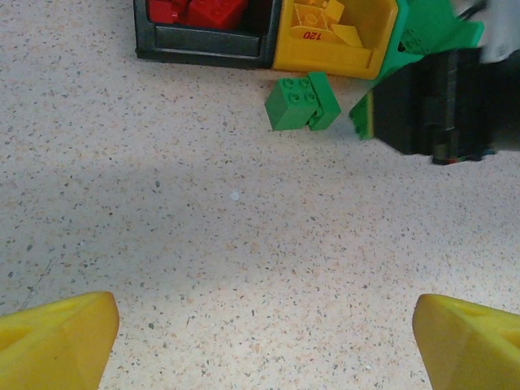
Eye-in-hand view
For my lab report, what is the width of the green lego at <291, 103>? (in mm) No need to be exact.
47 millimetres wide.

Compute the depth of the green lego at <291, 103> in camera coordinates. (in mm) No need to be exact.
278 millimetres.

